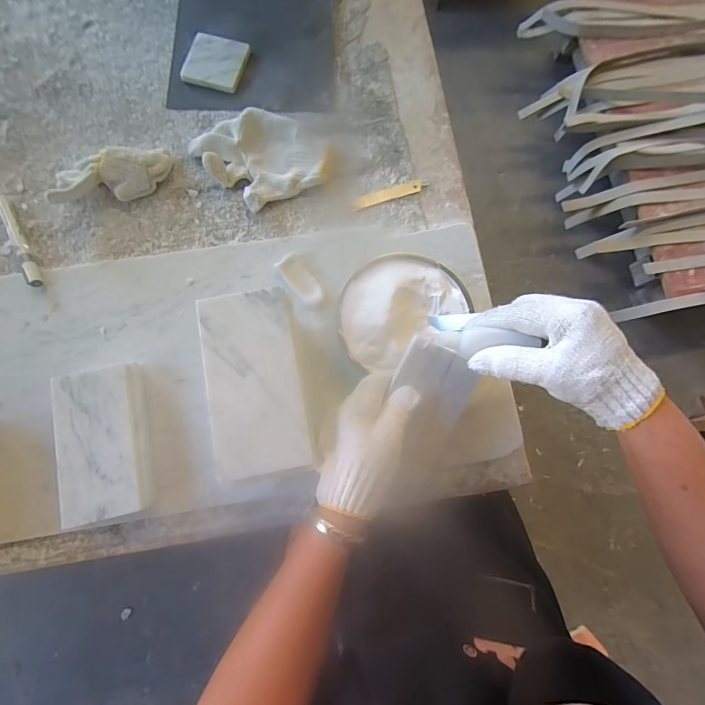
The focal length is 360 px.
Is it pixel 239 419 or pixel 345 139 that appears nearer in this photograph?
pixel 239 419

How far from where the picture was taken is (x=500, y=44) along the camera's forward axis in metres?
1.503

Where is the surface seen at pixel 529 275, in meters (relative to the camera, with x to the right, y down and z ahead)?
(0.699, -0.304, 1.425)

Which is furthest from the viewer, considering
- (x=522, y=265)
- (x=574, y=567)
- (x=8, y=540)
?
(x=522, y=265)

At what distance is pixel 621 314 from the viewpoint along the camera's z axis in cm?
129.9

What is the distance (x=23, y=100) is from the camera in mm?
488

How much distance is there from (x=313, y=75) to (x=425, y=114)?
0.538 feet

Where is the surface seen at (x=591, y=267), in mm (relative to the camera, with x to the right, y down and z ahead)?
(861, -305, 1298)

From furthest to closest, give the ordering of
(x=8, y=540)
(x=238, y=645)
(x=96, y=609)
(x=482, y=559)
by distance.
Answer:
1. (x=96, y=609)
2. (x=482, y=559)
3. (x=8, y=540)
4. (x=238, y=645)

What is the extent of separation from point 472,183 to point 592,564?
1.423 metres

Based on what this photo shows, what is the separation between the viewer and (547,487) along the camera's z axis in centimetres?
125.9

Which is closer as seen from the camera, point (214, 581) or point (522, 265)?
point (214, 581)

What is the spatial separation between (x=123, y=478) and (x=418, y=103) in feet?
1.947

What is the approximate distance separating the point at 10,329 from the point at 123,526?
0.855 feet

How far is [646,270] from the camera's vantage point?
1.217m

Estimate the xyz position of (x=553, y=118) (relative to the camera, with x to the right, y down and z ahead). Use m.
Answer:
(0.720, -0.840, 1.292)

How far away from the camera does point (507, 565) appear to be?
1.604 ft

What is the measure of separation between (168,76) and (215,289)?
12.65 inches

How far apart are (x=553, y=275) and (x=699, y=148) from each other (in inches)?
22.21

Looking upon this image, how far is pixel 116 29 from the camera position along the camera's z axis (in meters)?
0.512

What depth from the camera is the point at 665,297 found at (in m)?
1.222

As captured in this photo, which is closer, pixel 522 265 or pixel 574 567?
pixel 574 567

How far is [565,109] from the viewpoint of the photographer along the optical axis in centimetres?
125.3
